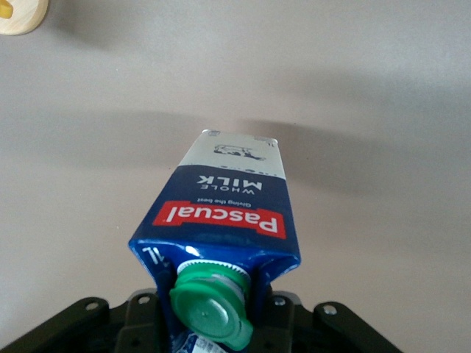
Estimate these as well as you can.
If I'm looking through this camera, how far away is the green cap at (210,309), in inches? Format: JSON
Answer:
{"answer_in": 4.4}
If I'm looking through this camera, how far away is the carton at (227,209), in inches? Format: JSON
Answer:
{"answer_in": 5.4}
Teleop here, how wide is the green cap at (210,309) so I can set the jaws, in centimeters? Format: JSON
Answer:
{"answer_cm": 3.1}
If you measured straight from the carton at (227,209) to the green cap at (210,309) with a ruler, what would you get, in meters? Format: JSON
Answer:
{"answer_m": 0.045}
